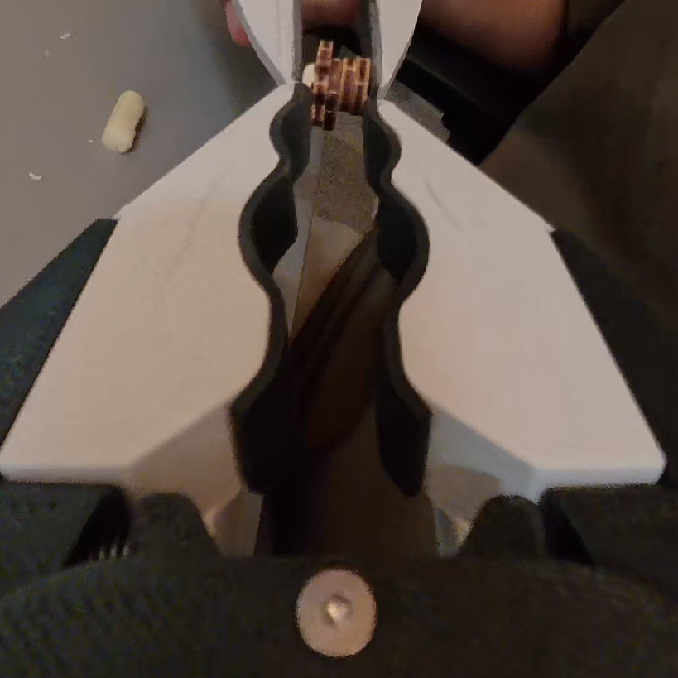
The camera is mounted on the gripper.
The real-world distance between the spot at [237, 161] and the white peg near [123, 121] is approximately 13.9 cm.
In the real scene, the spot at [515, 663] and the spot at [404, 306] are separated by 3.9 cm, point to point.
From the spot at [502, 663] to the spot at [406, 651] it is 0.7 cm.
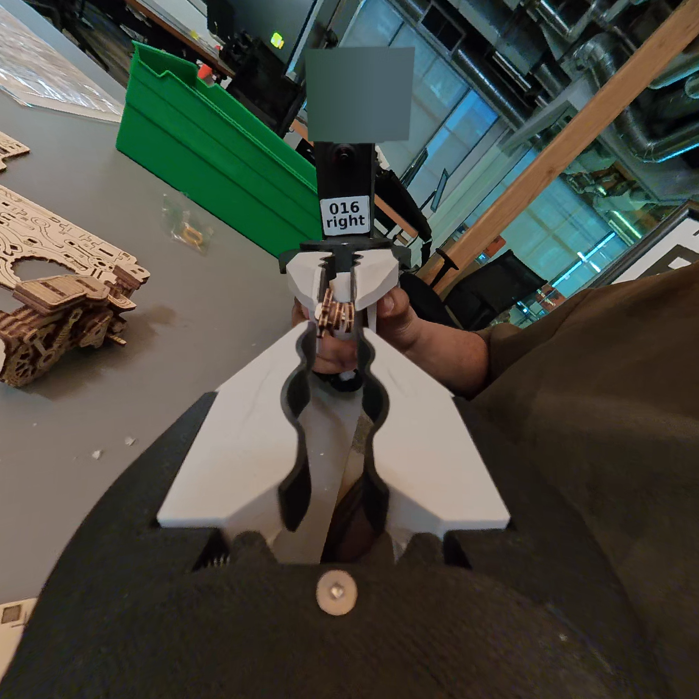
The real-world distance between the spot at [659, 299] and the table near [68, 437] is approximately 38.1 cm.
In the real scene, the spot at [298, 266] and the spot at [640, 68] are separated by 306.4 cm, point to point.
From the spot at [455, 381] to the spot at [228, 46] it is 364.1 cm.
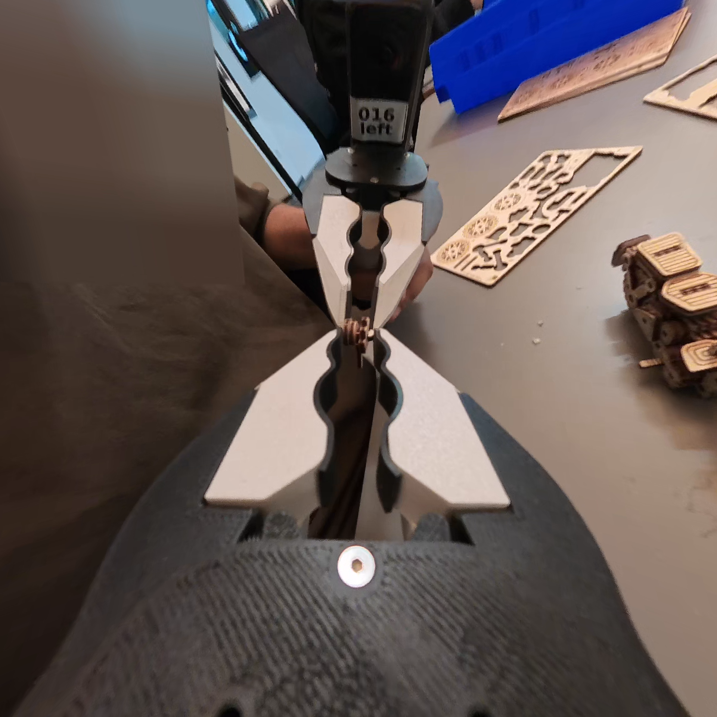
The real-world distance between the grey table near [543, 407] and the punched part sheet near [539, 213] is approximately 19.3 cm.
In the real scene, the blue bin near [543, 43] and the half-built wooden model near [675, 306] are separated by 47.4 cm, point to point.
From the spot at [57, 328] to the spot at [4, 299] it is 2.3 cm.
